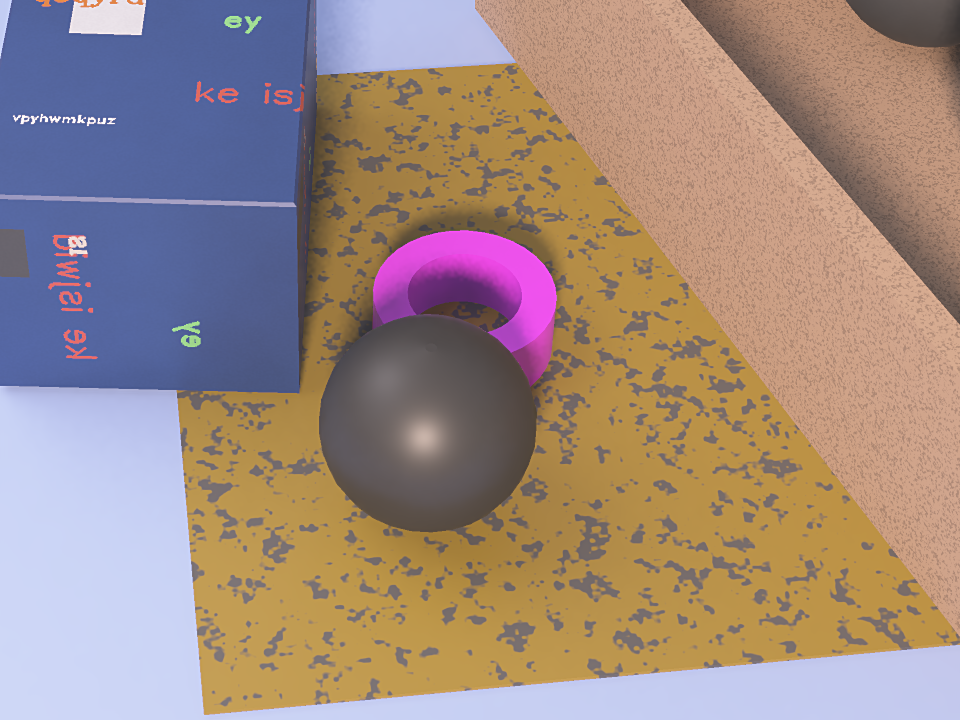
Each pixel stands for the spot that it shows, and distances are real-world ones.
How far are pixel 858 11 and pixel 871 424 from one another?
0.185 meters

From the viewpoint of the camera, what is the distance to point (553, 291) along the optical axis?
0.701 metres

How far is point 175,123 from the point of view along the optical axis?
2.175 feet

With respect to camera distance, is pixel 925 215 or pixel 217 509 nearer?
pixel 217 509

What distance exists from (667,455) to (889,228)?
0.377 ft

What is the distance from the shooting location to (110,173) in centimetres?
64.8

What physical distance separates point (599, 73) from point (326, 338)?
0.382 ft

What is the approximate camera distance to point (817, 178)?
2.147 ft

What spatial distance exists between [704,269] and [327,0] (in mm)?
177

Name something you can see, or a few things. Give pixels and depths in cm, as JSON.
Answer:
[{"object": "ball", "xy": [427, 423], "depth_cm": 62.3}]

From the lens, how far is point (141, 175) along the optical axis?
648mm

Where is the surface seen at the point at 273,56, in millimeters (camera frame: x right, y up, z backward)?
(-56, 83, -684)

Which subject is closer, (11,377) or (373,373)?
(373,373)

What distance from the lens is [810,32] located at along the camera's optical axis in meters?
0.811

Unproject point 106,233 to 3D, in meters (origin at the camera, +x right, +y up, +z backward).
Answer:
(-0.097, 0.033, -0.650)

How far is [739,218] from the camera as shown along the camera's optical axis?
0.689 metres

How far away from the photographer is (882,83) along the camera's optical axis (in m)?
0.794

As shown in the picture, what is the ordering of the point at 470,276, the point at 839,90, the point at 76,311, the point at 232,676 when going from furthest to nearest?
the point at 839,90 → the point at 470,276 → the point at 76,311 → the point at 232,676
